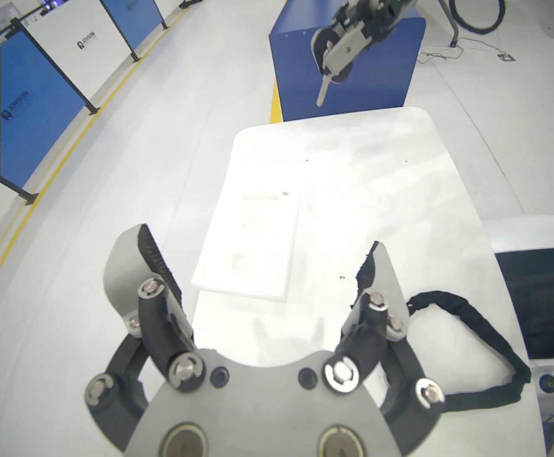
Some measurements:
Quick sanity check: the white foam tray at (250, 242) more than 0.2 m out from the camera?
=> yep
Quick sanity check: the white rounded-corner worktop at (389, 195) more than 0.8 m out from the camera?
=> nope
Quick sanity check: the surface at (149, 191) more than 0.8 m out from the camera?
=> yep
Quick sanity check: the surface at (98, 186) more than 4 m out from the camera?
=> nope
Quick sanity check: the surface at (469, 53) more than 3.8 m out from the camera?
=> nope
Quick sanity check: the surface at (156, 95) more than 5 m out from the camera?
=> nope
